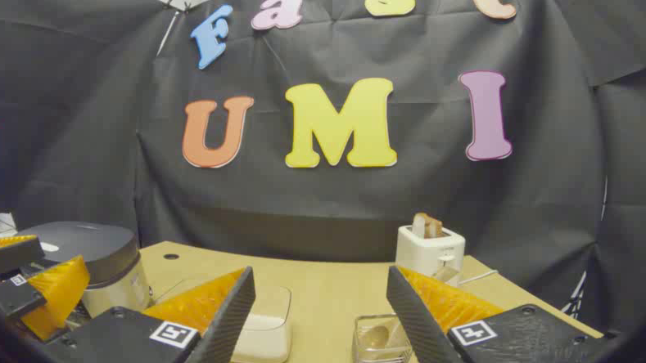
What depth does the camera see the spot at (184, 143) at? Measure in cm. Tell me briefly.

Roughly 99.9 cm.

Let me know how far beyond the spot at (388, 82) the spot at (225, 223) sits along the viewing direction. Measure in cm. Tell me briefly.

About 15.2 cm further away.

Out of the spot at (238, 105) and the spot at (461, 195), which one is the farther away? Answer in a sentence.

It's the spot at (238, 105).

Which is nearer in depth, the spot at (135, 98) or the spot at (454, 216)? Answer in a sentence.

It's the spot at (454, 216).

